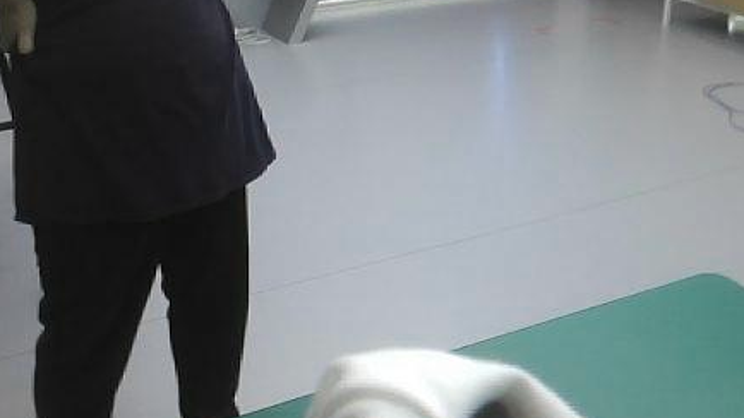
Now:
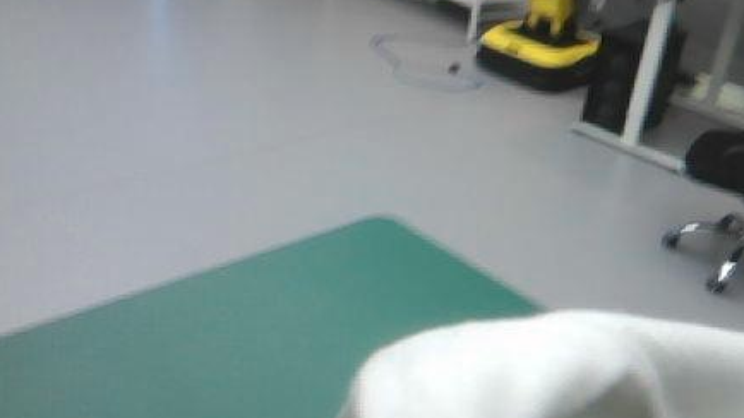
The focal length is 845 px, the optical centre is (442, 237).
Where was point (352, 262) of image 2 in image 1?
[680, 316]
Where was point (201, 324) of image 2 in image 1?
[532, 368]
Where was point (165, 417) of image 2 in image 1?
out of view
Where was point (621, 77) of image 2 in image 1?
out of view
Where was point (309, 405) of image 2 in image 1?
out of view
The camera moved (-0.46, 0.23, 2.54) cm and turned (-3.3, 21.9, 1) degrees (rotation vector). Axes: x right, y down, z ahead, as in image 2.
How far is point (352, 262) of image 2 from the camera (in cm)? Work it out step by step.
Same point in image 1: (680, 316)
Lens distortion: small
With the camera's turn undone = (680, 316) rotated by (3.3, -21.9, -1) degrees = (351, 264)
Disparity in y = 264 - 262 = 2 px, too small to triangulate
Estimated depth ≈ 106.9 cm
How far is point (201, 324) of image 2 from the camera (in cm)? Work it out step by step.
Same point in image 1: (532, 368)
Lens distortion: small
With the camera's turn undone = (532, 368) rotated by (3.3, -21.9, -1) degrees = (205, 323)
Disparity in x = 205 - 201 = 4 px, too small to triangulate
Estimated depth ≈ 92.1 cm
